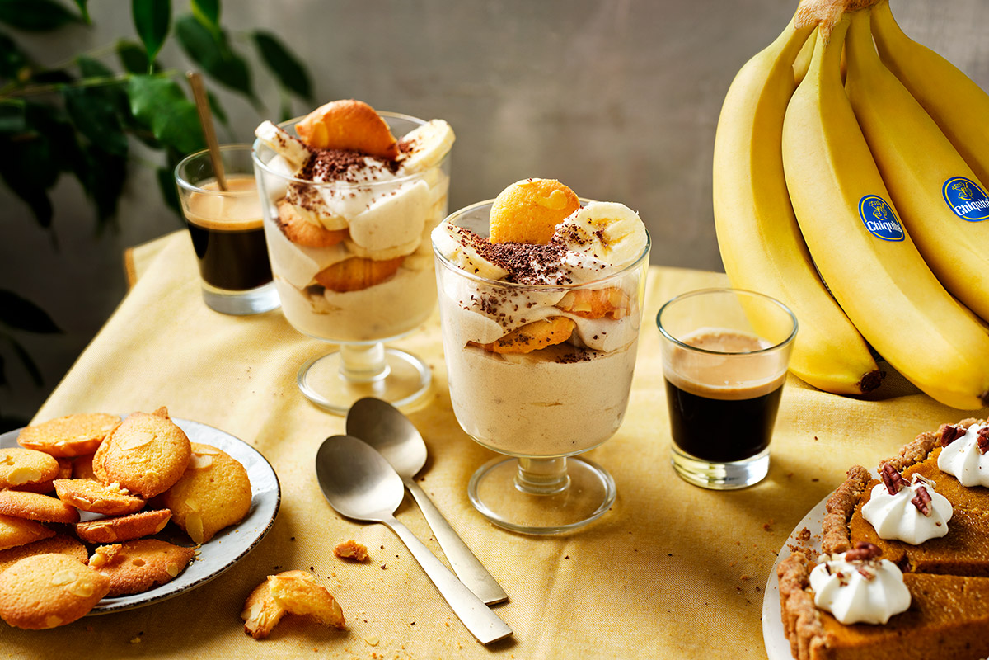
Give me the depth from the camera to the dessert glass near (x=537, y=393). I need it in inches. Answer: 19.7
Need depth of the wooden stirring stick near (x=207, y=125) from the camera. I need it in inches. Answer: 26.0
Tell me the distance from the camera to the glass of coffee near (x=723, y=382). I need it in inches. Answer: 21.2
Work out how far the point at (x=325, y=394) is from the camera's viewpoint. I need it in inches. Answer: 24.8
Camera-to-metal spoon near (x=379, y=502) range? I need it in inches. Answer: 21.3
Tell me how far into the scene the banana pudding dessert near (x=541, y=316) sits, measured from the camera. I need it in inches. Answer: 19.0
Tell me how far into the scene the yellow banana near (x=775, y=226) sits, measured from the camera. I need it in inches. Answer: 23.9
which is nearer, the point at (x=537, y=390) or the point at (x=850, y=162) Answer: point at (x=537, y=390)
